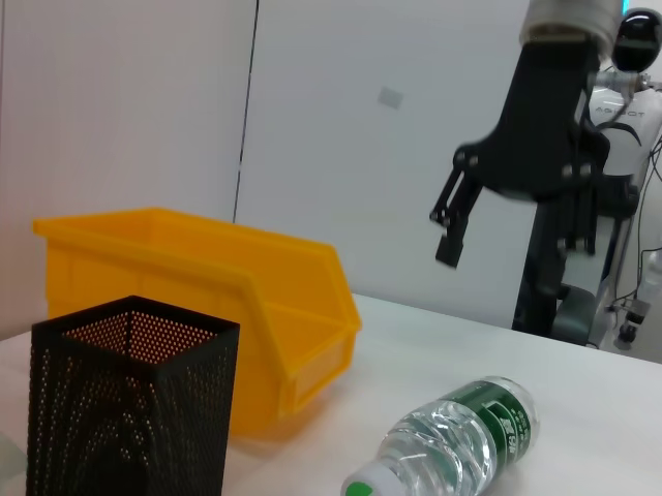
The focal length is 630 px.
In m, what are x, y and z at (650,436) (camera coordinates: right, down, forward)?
(0.272, 0.156, 0.531)

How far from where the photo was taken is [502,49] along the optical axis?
754mm

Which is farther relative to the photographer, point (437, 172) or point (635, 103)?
point (635, 103)

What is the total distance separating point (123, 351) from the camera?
355 mm

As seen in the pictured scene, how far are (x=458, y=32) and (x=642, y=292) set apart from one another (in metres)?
1.721

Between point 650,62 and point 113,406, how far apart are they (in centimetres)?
213.7

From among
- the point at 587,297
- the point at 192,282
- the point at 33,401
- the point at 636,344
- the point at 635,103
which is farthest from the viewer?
the point at 636,344

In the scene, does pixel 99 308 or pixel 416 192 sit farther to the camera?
pixel 416 192

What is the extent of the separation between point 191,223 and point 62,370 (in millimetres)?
280

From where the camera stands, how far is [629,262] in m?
2.300

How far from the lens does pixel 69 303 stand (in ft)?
1.508

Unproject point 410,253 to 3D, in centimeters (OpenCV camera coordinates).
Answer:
(11.3, 0.4, 82.6)

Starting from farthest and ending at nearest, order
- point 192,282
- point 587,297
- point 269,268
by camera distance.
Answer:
point 587,297, point 269,268, point 192,282

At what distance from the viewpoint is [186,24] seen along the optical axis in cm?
70.5

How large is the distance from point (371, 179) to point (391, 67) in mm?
142

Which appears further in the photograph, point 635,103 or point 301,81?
point 635,103

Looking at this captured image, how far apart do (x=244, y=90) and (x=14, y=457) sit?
644 mm

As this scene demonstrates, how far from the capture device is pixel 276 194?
34.34 inches

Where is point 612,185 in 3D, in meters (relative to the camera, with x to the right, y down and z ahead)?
(1.009, -0.227, 2.223)

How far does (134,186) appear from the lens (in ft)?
2.225

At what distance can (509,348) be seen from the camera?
70.4 centimetres

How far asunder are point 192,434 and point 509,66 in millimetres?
611

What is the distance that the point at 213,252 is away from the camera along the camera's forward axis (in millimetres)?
547
